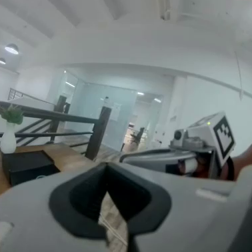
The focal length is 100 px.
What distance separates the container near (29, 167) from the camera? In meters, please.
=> 0.34 m.
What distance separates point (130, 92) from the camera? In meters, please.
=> 3.90 m.
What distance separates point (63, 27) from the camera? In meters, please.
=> 2.07 m.
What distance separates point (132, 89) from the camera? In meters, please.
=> 3.81 m.
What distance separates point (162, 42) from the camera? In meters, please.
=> 1.59 m.
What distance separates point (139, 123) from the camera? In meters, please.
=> 4.25 m.
